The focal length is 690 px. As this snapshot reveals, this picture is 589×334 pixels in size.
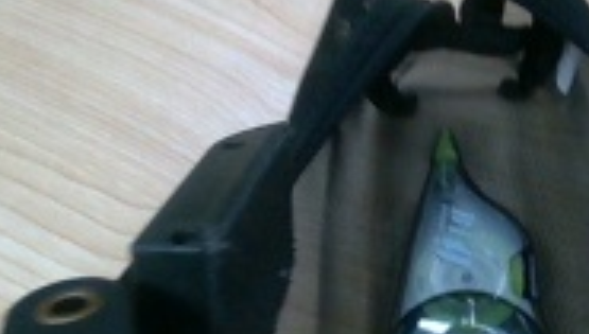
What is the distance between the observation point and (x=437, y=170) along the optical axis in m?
0.21

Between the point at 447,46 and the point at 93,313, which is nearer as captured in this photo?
the point at 93,313

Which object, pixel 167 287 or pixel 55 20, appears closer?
pixel 167 287

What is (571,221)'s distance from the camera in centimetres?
20.6

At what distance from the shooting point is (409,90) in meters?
0.24

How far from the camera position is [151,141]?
0.835 feet

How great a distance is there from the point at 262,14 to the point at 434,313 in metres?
0.14

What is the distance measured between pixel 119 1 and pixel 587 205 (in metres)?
0.20

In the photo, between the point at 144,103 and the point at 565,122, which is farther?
the point at 144,103

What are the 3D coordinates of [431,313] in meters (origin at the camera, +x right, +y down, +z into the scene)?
(0.038, 0.040, 0.187)

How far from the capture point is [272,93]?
25.4 cm

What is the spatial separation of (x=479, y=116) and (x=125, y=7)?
0.491 feet

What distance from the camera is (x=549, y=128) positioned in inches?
8.74

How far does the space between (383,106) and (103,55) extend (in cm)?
11.5

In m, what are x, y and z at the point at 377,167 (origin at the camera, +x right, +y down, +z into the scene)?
(0.028, 0.000, 0.229)

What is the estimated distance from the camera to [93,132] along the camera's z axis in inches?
10.31

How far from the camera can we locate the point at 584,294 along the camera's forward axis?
0.20 metres
